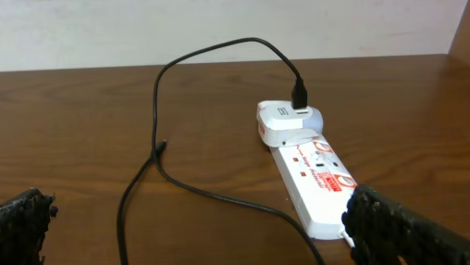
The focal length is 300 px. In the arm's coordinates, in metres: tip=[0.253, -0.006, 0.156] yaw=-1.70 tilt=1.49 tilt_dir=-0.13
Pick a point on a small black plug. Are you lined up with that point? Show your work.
Small black plug: at (300, 92)
Where the gripper would land if lowered straight down: below the picture
Gap right in the picture ≈ 0.119 m
Gap up in the picture ≈ 0.242 m
Picture right, in the arm's axes = (cos(yaw), sin(yaw)) = (cos(-1.70), sin(-1.70)) = (-0.129, -0.992)
Picture up, in the arm's axes = (-sin(yaw), cos(yaw)) = (0.992, -0.129)
Move = gap right × picture right + gap up × picture up = 0.119 × (-0.129, -0.992) + 0.242 × (0.992, -0.129) = (0.225, -0.149) m
Target = tip + move = (0.253, -0.006) + (0.225, -0.149) = (0.478, -0.155) m
Distance to move = √(0.225² + (-0.149)²) = 0.270 m
Lined up (within 0.02 m)? 0.270 ≥ 0.02, so no
